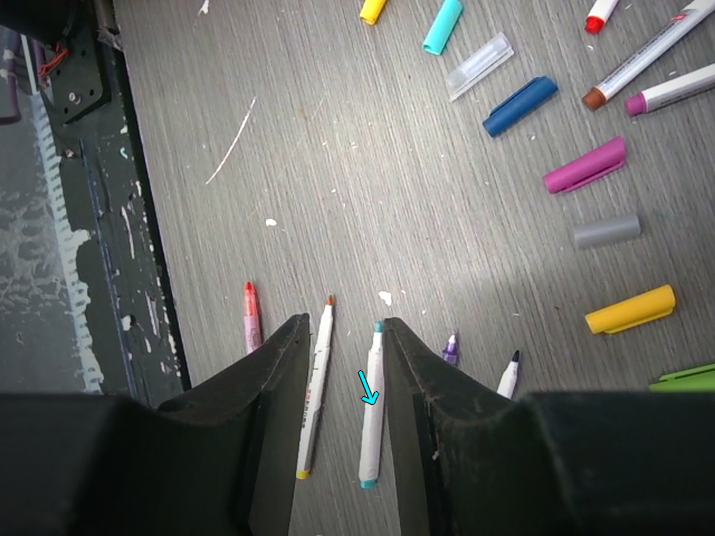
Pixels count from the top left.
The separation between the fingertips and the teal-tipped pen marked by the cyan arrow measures 16 cm.
